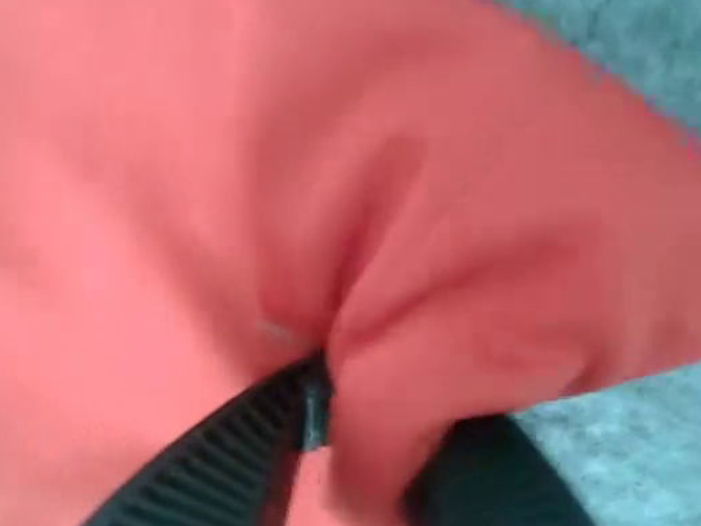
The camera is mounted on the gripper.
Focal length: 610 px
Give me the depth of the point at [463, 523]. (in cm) 8.3 centimetres
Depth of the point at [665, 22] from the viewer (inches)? 3.7 inches
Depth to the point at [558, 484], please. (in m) 0.091 metres
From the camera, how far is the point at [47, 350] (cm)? 13.6 centimetres
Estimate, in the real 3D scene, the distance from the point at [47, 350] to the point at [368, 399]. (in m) 0.073 metres
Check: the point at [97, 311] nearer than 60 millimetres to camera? no
